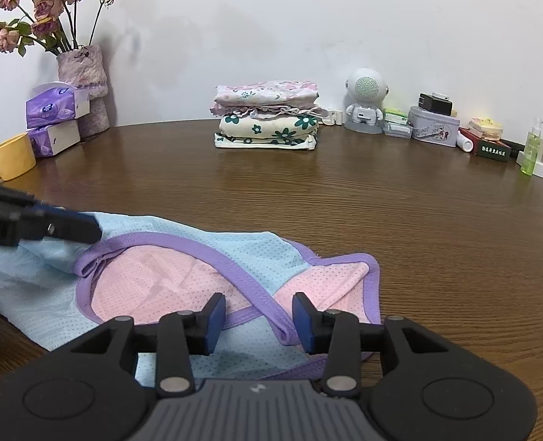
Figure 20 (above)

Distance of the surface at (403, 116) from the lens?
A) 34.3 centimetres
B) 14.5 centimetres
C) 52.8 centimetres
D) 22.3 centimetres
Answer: C) 52.8 centimetres
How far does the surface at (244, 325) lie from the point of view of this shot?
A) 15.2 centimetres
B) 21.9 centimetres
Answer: A) 15.2 centimetres
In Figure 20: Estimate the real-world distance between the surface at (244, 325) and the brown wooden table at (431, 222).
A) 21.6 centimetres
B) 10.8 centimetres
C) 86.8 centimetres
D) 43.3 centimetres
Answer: A) 21.6 centimetres
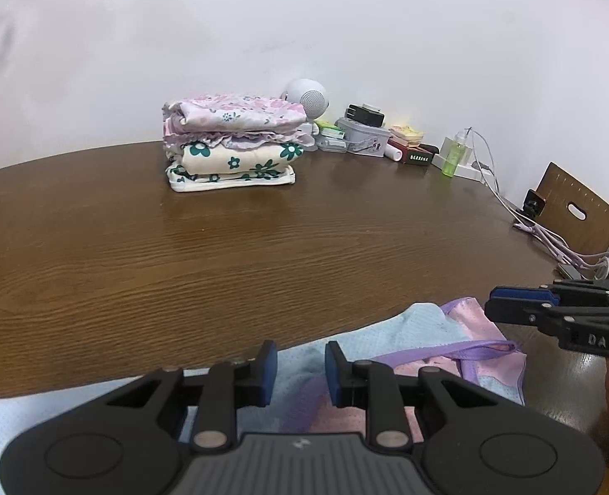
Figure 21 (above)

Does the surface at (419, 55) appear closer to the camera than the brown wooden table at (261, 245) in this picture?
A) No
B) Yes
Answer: A) No
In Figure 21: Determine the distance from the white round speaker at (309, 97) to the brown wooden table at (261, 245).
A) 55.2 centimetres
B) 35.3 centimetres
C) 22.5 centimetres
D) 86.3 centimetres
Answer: B) 35.3 centimetres
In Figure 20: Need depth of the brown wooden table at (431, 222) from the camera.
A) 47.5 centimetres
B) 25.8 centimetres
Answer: B) 25.8 centimetres
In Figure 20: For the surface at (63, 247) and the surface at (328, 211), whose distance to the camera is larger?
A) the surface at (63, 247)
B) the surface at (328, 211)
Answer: B) the surface at (328, 211)
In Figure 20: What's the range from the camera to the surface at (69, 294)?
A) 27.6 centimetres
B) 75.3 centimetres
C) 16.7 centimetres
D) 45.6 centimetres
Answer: C) 16.7 centimetres
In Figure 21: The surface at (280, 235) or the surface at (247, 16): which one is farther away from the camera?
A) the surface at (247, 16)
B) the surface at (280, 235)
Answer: A) the surface at (247, 16)
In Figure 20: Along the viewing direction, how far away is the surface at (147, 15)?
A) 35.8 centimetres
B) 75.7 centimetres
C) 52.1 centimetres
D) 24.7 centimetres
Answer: C) 52.1 centimetres
